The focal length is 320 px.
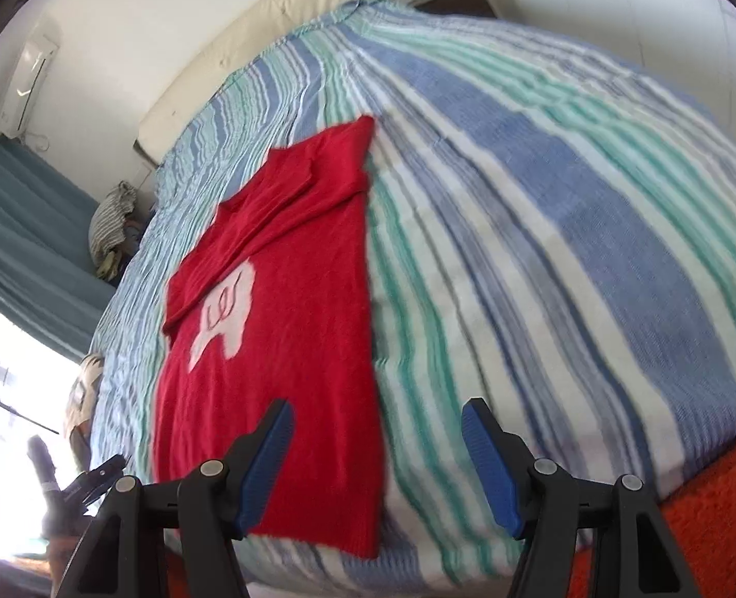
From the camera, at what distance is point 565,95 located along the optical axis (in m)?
0.194

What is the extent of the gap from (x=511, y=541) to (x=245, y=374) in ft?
0.741

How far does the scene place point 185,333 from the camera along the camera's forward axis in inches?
14.84

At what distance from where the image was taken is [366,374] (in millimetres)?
179

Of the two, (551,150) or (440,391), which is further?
(551,150)

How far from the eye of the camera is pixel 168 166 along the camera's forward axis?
5.044 feet

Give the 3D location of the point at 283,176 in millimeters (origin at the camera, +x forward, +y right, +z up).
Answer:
(408, -117, 171)

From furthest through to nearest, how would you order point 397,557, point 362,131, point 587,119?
point 362,131 → point 587,119 → point 397,557

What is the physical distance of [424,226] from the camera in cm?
22.0

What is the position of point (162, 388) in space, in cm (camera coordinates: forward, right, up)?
(35.3, -27.9, -11.6)

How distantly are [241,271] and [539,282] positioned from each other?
307mm

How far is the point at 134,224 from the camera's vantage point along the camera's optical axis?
1986 mm

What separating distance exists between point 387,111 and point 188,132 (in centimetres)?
167.1

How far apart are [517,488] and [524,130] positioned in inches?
9.77

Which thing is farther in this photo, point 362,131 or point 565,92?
point 362,131

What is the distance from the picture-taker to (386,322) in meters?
0.198

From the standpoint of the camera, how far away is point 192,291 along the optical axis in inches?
16.21

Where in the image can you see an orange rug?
(722, 524)
